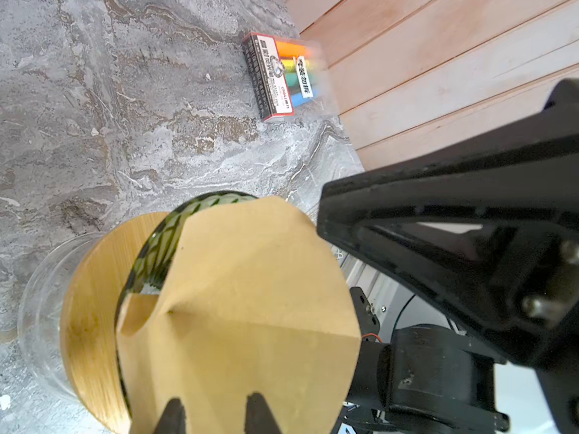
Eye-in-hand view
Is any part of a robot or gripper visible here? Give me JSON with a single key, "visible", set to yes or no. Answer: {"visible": "yes"}
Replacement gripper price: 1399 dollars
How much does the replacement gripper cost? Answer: The replacement gripper costs 1399 dollars.
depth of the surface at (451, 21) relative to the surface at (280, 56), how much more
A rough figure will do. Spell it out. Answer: Three inches
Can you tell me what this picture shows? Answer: Black robotic parts are close to a curved piece of tan paper and a round wooden lid, with a small pack of colourful sticks lying farther back on a grey marbled surface.
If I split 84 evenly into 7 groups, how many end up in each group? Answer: 12 in each
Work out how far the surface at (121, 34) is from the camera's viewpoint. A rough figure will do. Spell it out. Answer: Eleven inches
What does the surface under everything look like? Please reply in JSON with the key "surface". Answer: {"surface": "grey, marbled, stone-look surface"}
